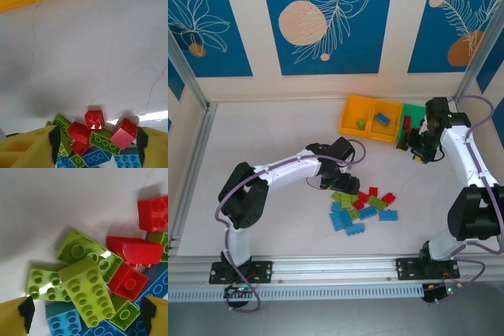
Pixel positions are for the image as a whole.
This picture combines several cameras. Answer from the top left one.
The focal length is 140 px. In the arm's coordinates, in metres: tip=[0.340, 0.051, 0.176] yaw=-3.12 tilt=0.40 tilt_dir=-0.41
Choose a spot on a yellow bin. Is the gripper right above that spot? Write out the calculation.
Yellow bin: at (4, 3)
Spot straight below the gripper: (133, 75)
Gap right in the image ≈ -0.227 m
Gap up in the image ≈ 0.120 m
Image right, in the arm's axes = (cos(yaw), sin(yaw)) = (cos(-3.12), sin(-3.12)) = (-1.000, -0.022)
Image up, in the arm's axes = (-sin(yaw), cos(yaw)) = (0.022, -1.000)
Move = gap right × image right + gap up × image up = -0.227 × (-1.000, -0.022) + 0.120 × (0.022, -1.000) = (0.230, -0.115) m
Goal = tip + move = (0.340, 0.051) + (0.230, -0.115) = (0.570, -0.064) m
Length of the move = √(0.230² + (-0.115)²) = 0.257 m
Lined up (within 0.02 m)? 0.257 ≥ 0.02, so no
